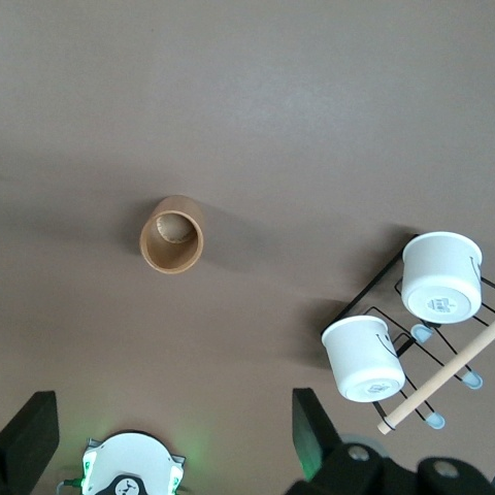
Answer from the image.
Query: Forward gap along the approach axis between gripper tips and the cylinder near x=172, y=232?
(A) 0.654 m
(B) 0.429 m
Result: (B)
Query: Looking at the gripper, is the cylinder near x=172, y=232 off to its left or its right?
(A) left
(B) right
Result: (A)
